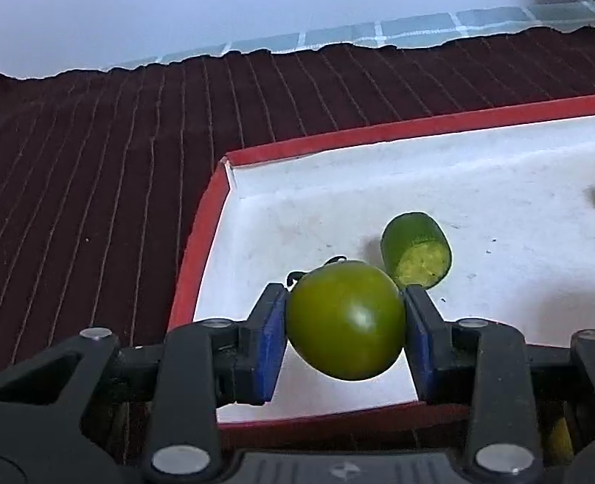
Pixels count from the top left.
(1) Who's farther from the camera here, the spot at pixel (543, 363) or the green tomato at (346, 320)?
A) the green tomato at (346, 320)
B) the spot at pixel (543, 363)
Solution: A) the green tomato at (346, 320)
(2) Can you tell how much farther the camera is from the spot at pixel (239, 242) than from the spot at pixel (352, 426)?
A) 0.128 metres
B) 0.075 metres
C) 0.044 metres
D) 0.219 metres
Solution: A) 0.128 metres
(3) What's the straight distance from the green tomato at (346, 320) over to the spot at pixel (417, 432)?
A) 0.052 metres
B) 0.100 metres
Solution: B) 0.100 metres
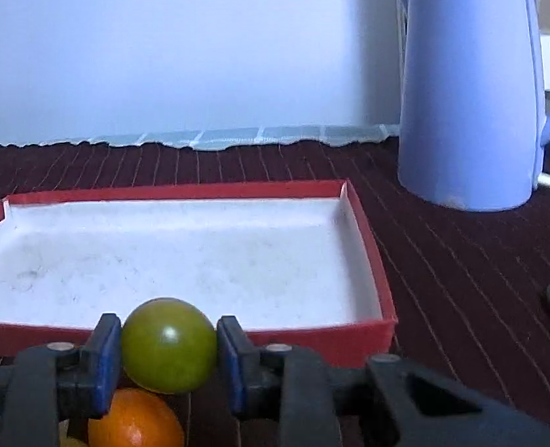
(4) Who's farther from the camera here, the round olive-green fruit at (169, 346) or the blue kettle at (480, 80)?
A) the blue kettle
B) the round olive-green fruit
Solution: A) the blue kettle
(5) What's the straight distance from the blue kettle at (480, 80) over to the spot at pixel (285, 351)?
A) 0.711 metres
B) 0.387 metres
Solution: B) 0.387 metres
